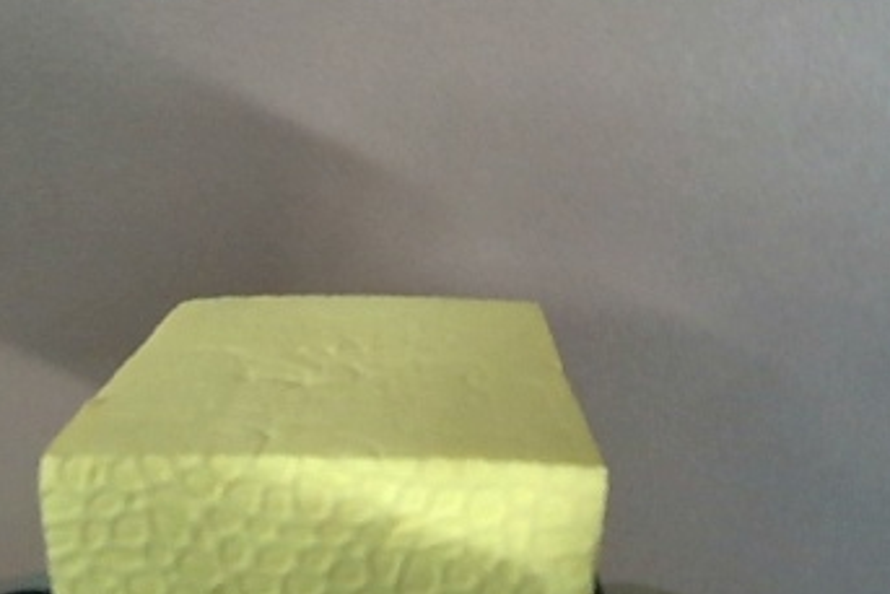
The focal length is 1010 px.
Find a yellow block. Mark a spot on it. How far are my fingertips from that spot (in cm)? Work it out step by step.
Where the fingertips would meet: at (349, 559), depth ~ 16.4 cm
Yellow block: at (320, 512), depth ~ 10.6 cm
Ahead = object depth - fingertip depth = 10.6 - 16.4 = -5.8 cm
Right of the fingertips ~ 0.1 cm
Down from the fingertips ~ -2.7 cm
Total distance = sqrt(ahead**2 + right**2 + down**2) = sqrt((-5.8)**2 + 0.1**2 + (-2.7)**2) = 6.4 cm
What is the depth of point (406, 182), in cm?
22.3
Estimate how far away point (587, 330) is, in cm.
22.9
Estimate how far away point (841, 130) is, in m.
0.215
